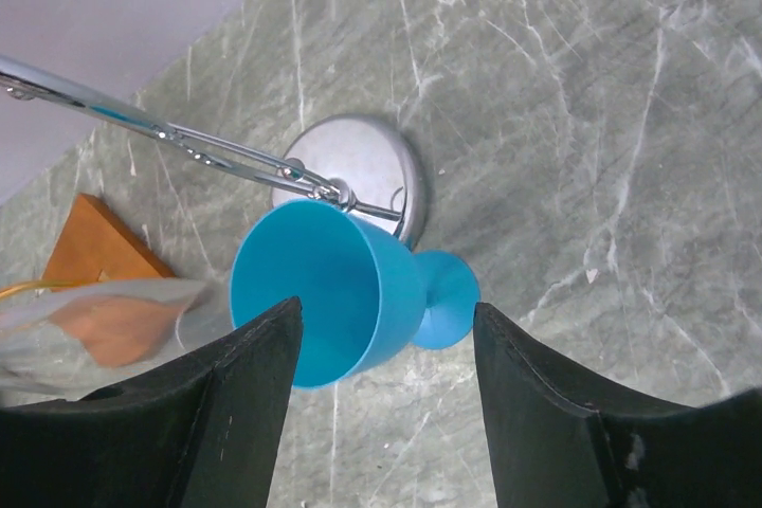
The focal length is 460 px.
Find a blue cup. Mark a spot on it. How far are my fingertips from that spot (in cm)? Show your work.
Where the fingertips would meet: pixel (385, 309), depth ≈ 14.9 cm
Blue cup: pixel (386, 296), depth ≈ 19.7 cm
Ahead = object depth - fingertip depth = 19.7 - 14.9 = 4.8 cm
Right of the fingertips ≈ -0.1 cm
Down from the fingertips ≈ 0.1 cm
Total distance = √(ahead² + right² + down²) = √(4.8² + (-0.1)² + 0.1²) = 4.8 cm
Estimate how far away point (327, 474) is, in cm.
38.0
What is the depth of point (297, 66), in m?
0.432
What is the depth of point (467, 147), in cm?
35.2
